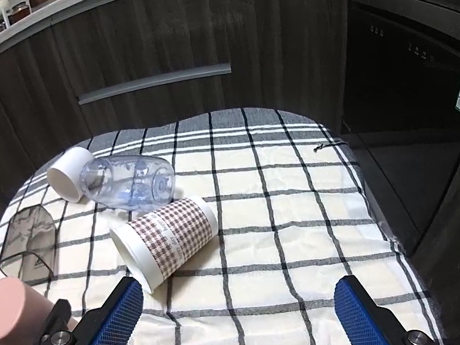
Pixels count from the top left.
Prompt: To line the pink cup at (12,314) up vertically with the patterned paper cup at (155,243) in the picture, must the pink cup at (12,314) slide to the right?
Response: yes

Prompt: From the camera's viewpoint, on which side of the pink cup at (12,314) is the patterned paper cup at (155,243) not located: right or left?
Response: left

